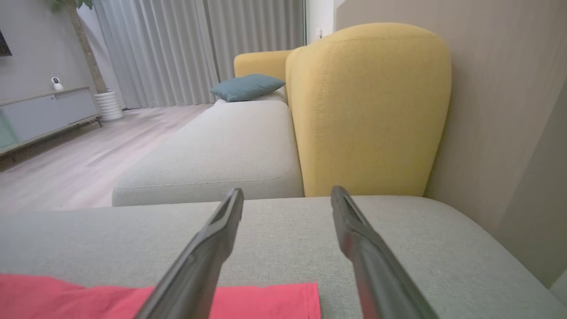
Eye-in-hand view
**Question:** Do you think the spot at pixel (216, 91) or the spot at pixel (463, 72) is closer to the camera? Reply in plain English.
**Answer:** Pretty sure it's the spot at pixel (463, 72).

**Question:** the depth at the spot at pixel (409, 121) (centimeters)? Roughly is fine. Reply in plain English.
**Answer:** Approximately 45 cm.

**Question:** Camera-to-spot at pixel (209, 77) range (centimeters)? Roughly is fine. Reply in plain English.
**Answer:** The spot at pixel (209, 77) sits about 344 cm away.

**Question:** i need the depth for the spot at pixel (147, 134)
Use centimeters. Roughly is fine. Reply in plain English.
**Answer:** I'd estimate 222 cm.

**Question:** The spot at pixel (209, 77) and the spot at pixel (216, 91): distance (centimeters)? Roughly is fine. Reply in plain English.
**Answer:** That's roughly 206 cm.

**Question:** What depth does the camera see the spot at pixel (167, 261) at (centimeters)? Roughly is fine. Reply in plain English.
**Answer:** Looks like 30 cm.

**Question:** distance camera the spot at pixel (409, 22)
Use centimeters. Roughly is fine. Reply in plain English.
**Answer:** Roughly 62 cm from the viewpoint.

